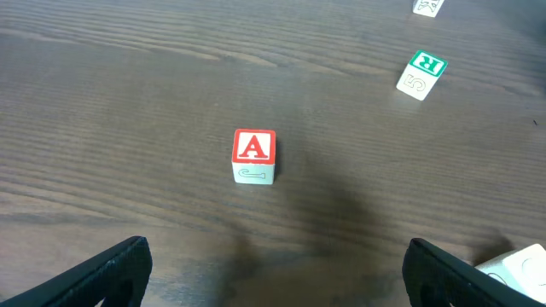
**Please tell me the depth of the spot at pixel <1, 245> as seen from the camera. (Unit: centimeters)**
18 centimeters

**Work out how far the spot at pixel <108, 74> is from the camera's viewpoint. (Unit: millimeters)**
275 millimeters

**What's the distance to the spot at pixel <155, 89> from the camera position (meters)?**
0.27 meters

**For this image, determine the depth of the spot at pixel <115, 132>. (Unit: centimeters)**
24 centimeters

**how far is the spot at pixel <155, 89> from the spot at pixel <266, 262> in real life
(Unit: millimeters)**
191 millimeters

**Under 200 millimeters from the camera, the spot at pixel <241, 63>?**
no

